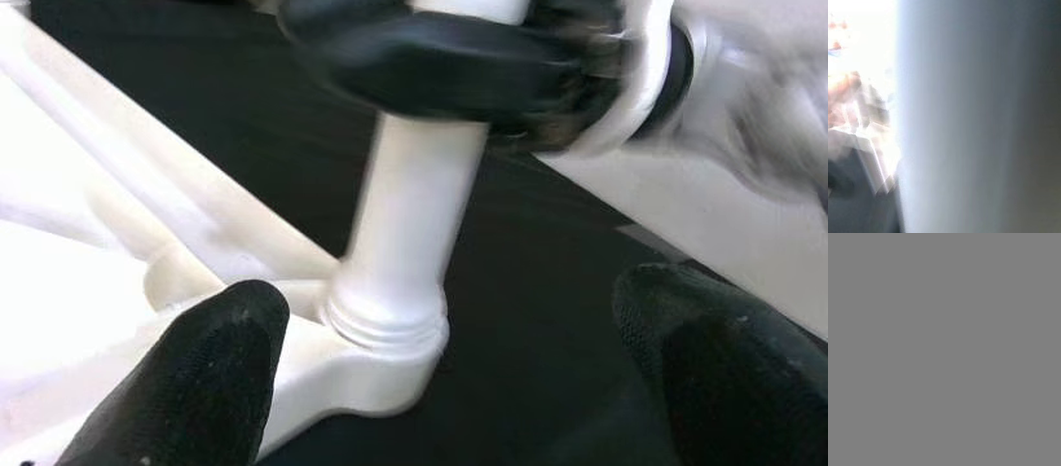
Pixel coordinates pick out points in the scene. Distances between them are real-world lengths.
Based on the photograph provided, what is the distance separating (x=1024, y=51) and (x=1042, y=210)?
0.168ft

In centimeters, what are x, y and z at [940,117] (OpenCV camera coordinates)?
(-0.1, 0.0, 5.8)

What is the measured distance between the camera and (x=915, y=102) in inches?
2.37

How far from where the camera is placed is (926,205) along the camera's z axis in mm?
67

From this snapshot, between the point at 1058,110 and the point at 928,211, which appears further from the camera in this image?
the point at 928,211

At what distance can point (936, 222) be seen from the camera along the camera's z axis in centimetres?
6.7

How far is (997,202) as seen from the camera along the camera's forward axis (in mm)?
62

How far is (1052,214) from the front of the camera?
0.063 meters

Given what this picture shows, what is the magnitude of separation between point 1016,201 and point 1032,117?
29 mm

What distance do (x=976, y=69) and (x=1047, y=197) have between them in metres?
0.047

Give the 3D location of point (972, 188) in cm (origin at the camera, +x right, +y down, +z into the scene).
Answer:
(0.9, 2.2, 6.2)

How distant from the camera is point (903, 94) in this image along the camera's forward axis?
61 mm

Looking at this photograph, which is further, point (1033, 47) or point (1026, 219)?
point (1026, 219)

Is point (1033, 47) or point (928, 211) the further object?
point (928, 211)

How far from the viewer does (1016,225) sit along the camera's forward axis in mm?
63

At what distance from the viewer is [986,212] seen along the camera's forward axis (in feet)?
0.209

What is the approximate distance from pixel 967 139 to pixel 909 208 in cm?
3.3

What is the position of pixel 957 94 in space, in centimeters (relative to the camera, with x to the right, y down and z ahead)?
(0.3, -0.6, 5.2)

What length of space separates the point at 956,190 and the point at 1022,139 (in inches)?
1.05

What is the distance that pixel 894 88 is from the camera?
0.200 feet
